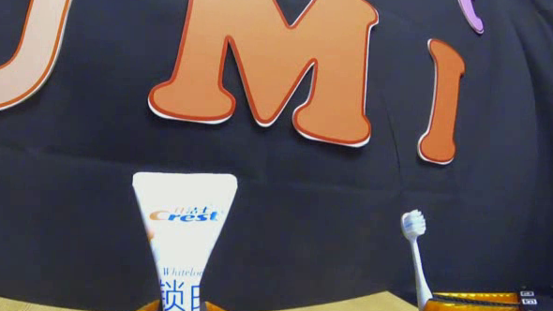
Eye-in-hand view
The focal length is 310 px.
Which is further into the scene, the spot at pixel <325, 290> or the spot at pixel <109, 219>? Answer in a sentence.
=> As for the spot at pixel <325, 290> and the spot at pixel <109, 219>, the farther away is the spot at pixel <325, 290>.
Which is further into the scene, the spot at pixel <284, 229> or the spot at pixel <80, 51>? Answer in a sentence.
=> As for the spot at pixel <284, 229> and the spot at pixel <80, 51>, the farther away is the spot at pixel <284, 229>.
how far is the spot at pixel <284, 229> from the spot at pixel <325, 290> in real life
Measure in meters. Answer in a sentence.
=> As the crow flies, the spot at pixel <325, 290> to the spot at pixel <284, 229> is 0.22 m.
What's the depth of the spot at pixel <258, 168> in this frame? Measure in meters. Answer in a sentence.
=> The distance from the camera to the spot at pixel <258, 168> is 0.45 m.
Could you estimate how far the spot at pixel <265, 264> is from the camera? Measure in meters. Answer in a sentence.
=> The picture puts the spot at pixel <265, 264> at a depth of 0.50 m.
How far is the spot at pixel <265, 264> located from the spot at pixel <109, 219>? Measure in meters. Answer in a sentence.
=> Taking depth into account, the spot at pixel <265, 264> and the spot at pixel <109, 219> are 0.28 m apart.
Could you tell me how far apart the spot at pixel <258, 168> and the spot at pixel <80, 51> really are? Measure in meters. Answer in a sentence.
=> The direct distance between the spot at pixel <258, 168> and the spot at pixel <80, 51> works out to 0.33 m.
